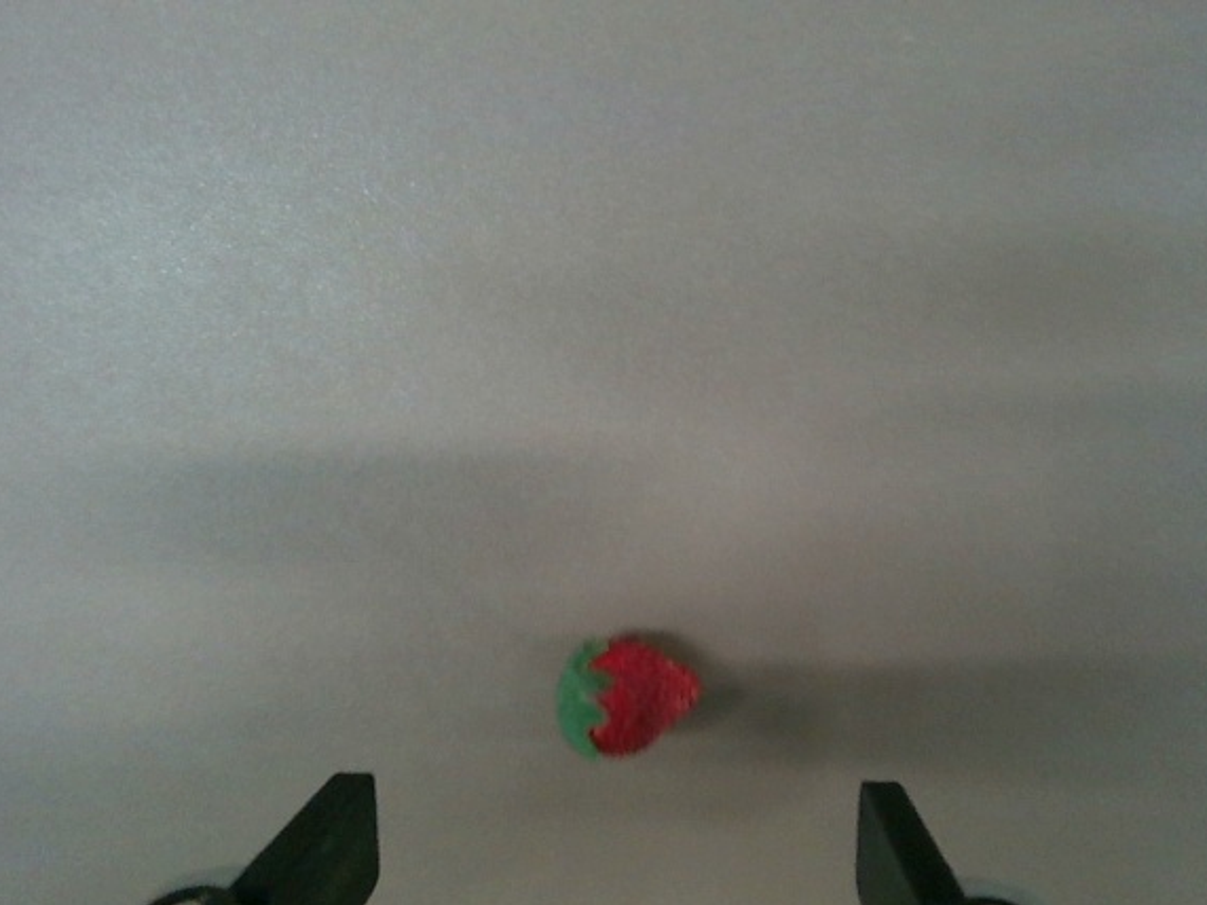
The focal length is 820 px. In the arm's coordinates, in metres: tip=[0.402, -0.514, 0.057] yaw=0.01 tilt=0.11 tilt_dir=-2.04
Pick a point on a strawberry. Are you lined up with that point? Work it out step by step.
Strawberry: at (624, 692)
Going straight down, the gripper lands at: (636, 741)
Offset right in the picture ≈ -0.002 m
Offset up in the picture ≈ 0.011 m
Picture right, in the arm's axes = (cos(yaw), sin(yaw)) = (cos(0.01), sin(0.01)) = (1.000, 0.010)
Picture up, in the arm's axes = (-sin(yaw), cos(yaw)) = (-0.010, 1.000)
Move = offset right · picture right + offset up · picture up = -0.002 · (1.000, 0.010) + 0.011 · (-0.010, 1.000) = (-0.002, 0.011) m
New position = tip + move = (0.402, -0.514) + (-0.002, 0.011) = (0.400, -0.503) m
Length of the move = √((-0.002)² + 0.011²) = 0.011 m
Lined up (within 0.02 m)? 0.011 < 0.02, so yes
